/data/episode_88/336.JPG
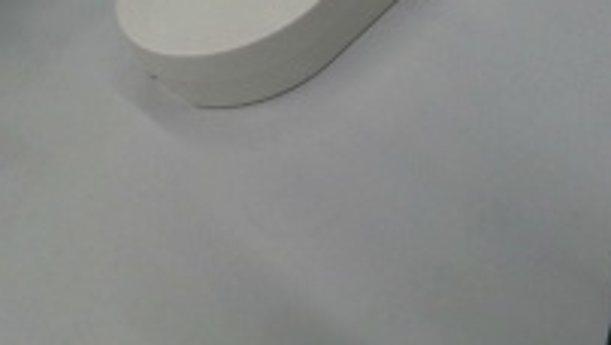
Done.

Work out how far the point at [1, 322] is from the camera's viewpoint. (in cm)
Depth: 22.6cm.
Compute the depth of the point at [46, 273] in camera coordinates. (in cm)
I'd say 23.4cm.
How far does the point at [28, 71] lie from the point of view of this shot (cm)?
It's about 30.8cm away.
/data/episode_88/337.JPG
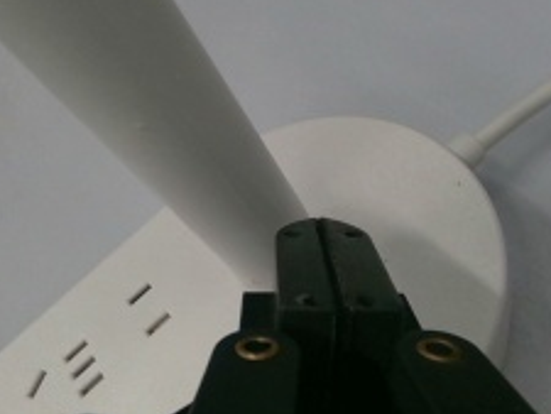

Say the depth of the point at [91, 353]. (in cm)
I'd say 14.7cm.
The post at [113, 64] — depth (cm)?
I'd say 7.0cm.
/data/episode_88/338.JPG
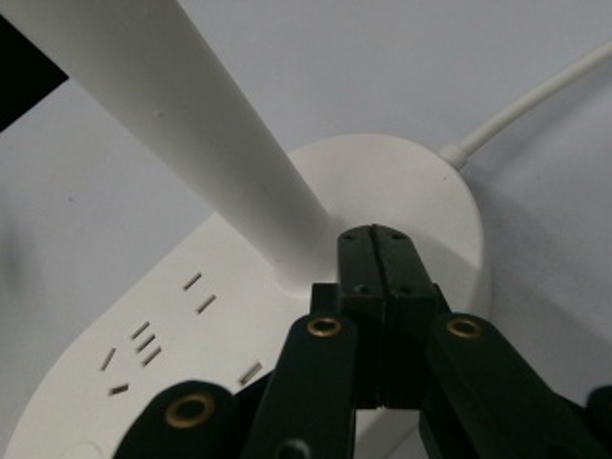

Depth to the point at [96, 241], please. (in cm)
I'd say 24.3cm.
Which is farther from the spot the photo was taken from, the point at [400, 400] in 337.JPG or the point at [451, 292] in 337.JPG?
The point at [451, 292] in 337.JPG is further.
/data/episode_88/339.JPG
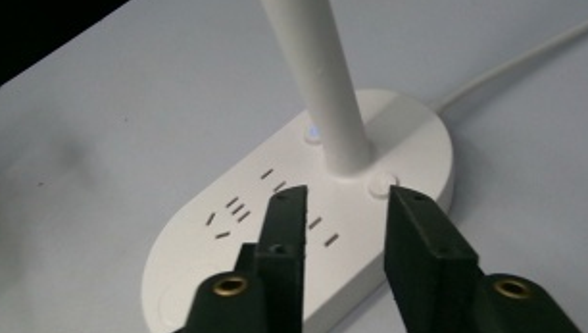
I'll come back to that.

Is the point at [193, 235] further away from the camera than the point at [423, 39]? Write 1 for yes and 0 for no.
0
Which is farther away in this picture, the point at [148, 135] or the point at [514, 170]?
I think the point at [148, 135].
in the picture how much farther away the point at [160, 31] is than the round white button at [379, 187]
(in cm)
The point at [160, 31] is 21.9cm farther back.
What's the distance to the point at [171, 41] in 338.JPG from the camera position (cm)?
Around 6.9cm.
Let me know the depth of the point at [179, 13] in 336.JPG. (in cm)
Roughly 25.4cm.
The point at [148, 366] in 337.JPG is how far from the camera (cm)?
Approximately 13.8cm.
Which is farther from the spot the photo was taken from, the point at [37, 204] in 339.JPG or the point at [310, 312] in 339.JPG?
I'd go with the point at [37, 204] in 339.JPG.
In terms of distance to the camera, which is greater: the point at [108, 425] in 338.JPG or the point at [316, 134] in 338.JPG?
I'd go with the point at [316, 134] in 338.JPG.
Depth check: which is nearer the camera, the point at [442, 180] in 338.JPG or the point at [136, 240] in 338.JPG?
Going with the point at [442, 180] in 338.JPG.
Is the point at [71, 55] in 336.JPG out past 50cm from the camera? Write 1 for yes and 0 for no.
0
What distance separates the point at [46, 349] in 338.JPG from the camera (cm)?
I'd say 21.2cm.
